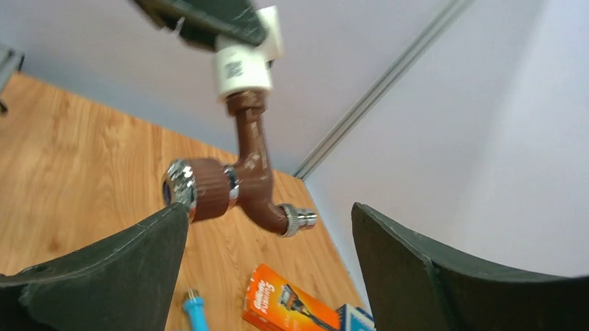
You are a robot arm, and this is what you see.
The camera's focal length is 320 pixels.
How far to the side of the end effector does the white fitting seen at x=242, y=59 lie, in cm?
Left by 1.4 cm.
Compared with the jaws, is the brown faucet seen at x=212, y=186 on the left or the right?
Left.
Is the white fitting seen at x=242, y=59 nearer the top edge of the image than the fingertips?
Yes.
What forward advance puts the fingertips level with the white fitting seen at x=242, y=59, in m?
0.101 m.
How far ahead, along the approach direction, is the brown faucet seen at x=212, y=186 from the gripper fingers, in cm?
2.7 cm.
